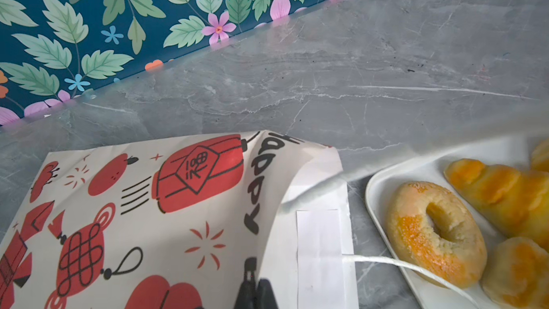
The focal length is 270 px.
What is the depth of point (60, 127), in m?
0.409
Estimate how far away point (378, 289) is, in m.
0.267
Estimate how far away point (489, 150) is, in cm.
32.3
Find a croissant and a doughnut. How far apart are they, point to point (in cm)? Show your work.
Croissant: at (534, 204), depth ≈ 24.9 cm
Doughnut: at (431, 227), depth ≈ 25.7 cm
Difference across the image ≈ 9.4 cm
Depth difference = 25.7 - 24.9 = 0.8 cm
Straight-line distance = sqrt(difference across the image^2 + depth difference^2) = sqrt(9.4^2 + 0.8^2) = 9.4 cm
